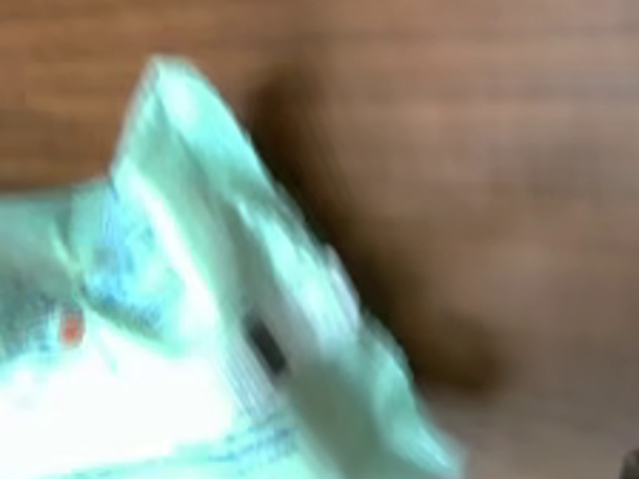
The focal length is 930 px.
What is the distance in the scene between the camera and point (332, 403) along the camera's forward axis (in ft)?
0.514

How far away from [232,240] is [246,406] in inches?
1.05

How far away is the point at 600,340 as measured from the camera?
0.509ft

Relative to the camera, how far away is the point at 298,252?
0.155m

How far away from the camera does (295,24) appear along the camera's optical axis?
16.9 cm

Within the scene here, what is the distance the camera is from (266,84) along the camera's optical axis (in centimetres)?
17.5

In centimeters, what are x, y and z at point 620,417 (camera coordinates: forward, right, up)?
(15.6, 4.9, -2.9)

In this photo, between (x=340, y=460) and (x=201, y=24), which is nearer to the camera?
(x=340, y=460)

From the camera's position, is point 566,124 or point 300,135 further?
point 300,135

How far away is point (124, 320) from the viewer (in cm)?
15.8

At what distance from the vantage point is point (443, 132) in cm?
16.0

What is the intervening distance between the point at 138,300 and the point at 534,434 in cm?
7.2

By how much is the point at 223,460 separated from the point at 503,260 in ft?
0.189

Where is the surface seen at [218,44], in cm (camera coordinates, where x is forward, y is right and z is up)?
(17.8, -2.0, 3.8)

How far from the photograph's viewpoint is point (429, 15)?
157 mm

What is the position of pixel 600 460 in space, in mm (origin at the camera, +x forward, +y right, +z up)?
(159, 47, -37)

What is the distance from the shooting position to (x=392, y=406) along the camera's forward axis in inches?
6.36

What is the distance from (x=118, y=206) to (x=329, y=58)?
1.85 inches

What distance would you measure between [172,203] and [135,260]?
0.58 inches

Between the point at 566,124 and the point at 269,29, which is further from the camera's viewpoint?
the point at 269,29

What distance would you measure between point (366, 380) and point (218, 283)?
0.032 metres
